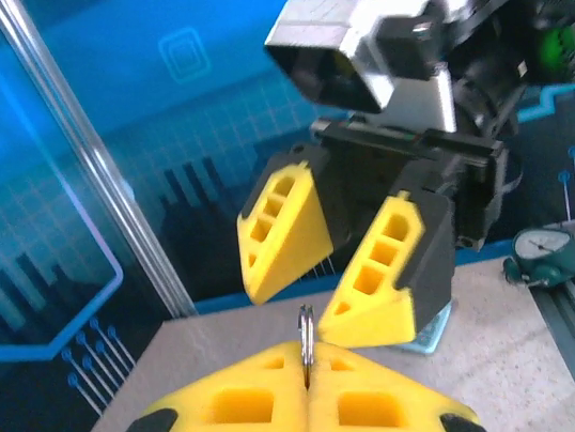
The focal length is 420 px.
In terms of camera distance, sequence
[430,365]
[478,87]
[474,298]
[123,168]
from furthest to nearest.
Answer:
1. [123,168]
2. [474,298]
3. [430,365]
4. [478,87]

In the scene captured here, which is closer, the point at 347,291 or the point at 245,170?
the point at 347,291

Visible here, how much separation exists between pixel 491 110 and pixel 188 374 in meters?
0.659

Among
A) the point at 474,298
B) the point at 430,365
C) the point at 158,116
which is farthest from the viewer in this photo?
the point at 158,116

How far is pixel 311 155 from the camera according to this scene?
19.7 centimetres

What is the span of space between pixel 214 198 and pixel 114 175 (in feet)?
0.655

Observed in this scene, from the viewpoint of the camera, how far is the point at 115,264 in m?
0.819

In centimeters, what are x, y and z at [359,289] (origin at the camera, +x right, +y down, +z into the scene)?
(2.8, 2.8, 15.8)

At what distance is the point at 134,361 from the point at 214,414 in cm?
82.5

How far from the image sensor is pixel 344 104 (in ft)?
0.532

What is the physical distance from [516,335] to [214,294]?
0.614 metres

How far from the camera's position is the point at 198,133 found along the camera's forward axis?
0.756 metres

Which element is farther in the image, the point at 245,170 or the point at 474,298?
the point at 245,170

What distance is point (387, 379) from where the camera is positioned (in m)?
0.072

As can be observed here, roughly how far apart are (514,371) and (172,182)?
2.118 feet

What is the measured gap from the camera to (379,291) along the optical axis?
149mm

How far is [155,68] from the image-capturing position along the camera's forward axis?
71.4 cm

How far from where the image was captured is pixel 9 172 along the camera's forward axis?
660 mm

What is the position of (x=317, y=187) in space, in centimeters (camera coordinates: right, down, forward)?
(1.4, -1.3, 19.3)

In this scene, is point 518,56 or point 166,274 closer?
point 518,56

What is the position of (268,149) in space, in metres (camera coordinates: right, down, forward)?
(-0.033, -0.119, 0.743)

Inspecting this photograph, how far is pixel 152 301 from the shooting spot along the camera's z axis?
887 mm
